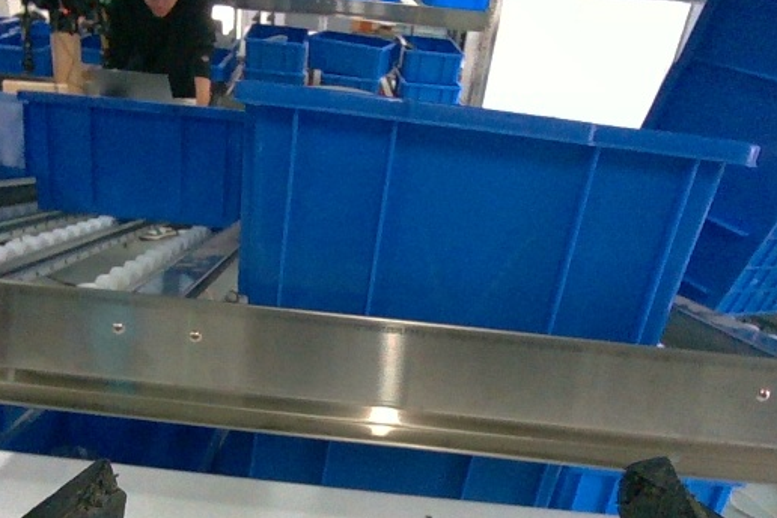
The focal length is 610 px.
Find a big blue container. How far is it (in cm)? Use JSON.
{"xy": [121, 158], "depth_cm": 88.0}
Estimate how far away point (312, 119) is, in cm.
39.8
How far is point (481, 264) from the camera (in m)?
0.432
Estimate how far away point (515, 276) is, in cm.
43.4
